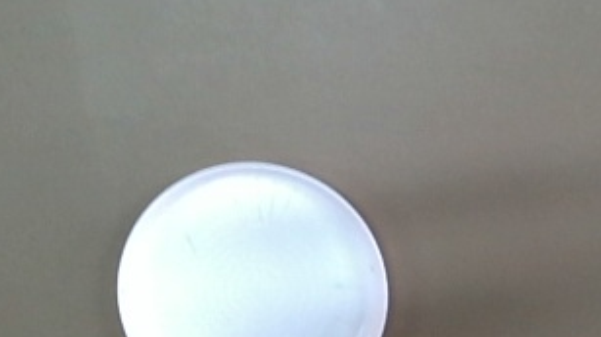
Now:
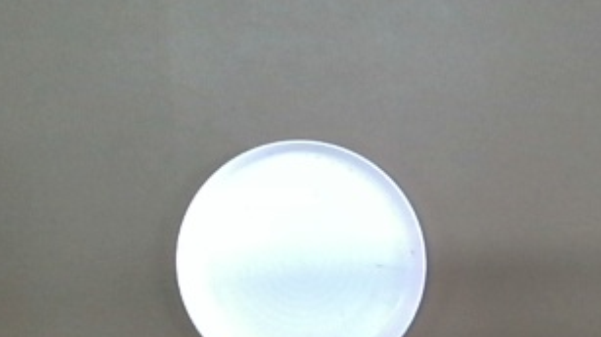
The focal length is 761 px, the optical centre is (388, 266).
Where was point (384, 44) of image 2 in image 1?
[316, 47]
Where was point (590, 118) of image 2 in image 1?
[549, 103]
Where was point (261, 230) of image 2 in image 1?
[207, 262]
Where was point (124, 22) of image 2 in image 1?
[28, 54]
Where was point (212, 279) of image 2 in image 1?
[162, 319]
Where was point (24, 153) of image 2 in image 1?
out of view
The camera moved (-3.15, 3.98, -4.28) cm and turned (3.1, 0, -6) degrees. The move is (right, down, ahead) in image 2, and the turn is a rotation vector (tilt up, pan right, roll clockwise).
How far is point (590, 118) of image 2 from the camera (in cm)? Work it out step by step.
In image 1: (549, 103)
Lens distortion: small
Without the rotation = (549, 103) rotated by (-3.1, 0, 6) degrees = (561, 163)
Parallax in y = 163 - 118 = 45 px
Pixels from centre = 163 - 266 = -103 px
Depth = (focal length * move down - pixels from centre * move ahead) / parallax = (761 * 3.98 - (-103) * (-4.28)) / 45 = (3028.78 - 440.84) / 45 = 2587.94 / 45 = 57.5 cm
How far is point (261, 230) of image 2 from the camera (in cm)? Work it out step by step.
In image 1: (207, 262)
Lens distortion: small
Without the rotation = (207, 262) rotated by (-3.1, 0, 6) degrees = (206, 284)
Parallax in x = 206 - 261 = -55 px
Pixels from centre = 206 - 388 = -182 px
Depth = (focal length * move right - pixels from centre * move ahead) / parallax = (761 * (-3.15) - (-182) * (-4.28)) / (-55) = (-2397.15 - 778.96) / (-55) = -3176.11 / (-55) = 57.7 cm
